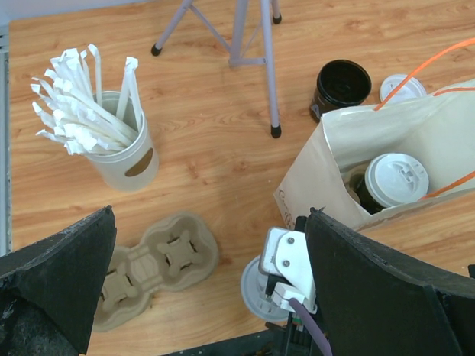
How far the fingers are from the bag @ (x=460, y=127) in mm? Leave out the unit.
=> 415
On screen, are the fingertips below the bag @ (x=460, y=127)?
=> yes
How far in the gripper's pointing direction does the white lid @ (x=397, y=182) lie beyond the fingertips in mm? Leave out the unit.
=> 216
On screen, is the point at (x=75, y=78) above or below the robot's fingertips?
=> above
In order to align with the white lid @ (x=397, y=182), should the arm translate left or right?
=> right
